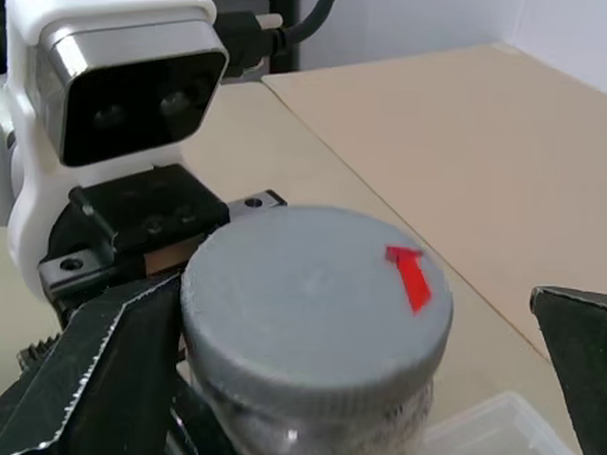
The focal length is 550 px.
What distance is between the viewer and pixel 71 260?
154 mm

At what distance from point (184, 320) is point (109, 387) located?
0.094 ft

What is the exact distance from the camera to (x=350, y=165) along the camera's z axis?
1.807ft

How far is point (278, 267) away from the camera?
3.93 inches

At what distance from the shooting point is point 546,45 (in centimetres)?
77.0

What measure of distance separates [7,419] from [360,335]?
0.05 metres

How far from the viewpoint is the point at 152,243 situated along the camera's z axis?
15.0 centimetres

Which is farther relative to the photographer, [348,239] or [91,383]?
[348,239]

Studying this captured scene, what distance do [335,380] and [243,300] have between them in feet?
0.07

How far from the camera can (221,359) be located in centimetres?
8.6

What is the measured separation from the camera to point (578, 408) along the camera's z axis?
8.5cm

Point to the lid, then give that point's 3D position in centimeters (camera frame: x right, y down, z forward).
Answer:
(412, 278), at (2.0, 0.9, 9.9)

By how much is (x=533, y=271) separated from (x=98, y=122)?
381mm

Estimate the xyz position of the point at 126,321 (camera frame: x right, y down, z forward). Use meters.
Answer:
(-0.023, 0.012, 0.073)

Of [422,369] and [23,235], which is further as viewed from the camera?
[23,235]

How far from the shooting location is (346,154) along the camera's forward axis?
570 mm

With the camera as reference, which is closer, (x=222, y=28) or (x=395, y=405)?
(x=395, y=405)

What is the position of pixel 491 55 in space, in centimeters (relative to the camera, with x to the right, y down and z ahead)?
(30.3, -27.7, 87.9)
